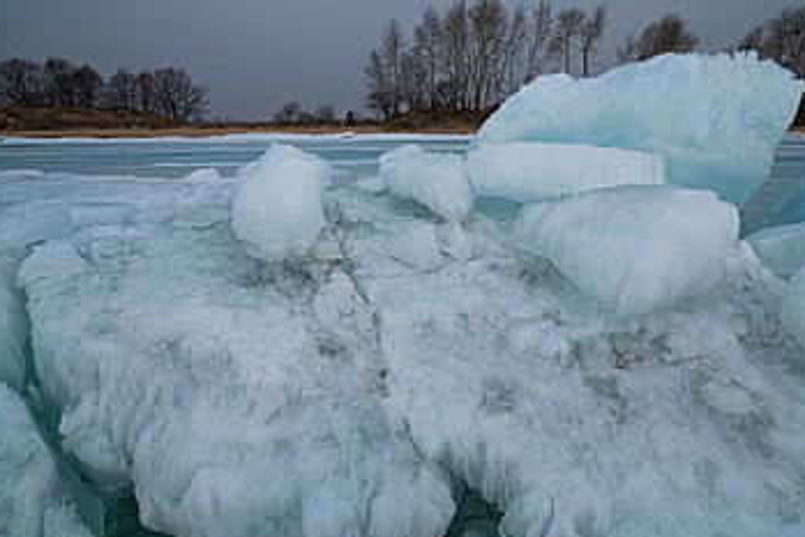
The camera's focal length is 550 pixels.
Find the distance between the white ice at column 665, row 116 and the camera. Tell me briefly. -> Around 6.9 ft.
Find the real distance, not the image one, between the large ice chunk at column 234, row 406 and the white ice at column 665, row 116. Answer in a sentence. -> It comes to 5.9 ft.
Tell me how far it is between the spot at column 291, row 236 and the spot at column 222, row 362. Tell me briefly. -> Roughly 1.8 ft in a straight line.
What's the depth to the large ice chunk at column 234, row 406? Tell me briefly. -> Roughly 4.1 ft from the viewpoint.
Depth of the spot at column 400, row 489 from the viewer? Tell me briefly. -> Maybe 3.7 ft.
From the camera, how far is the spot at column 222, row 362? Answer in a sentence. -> I'd say 4.4 ft.
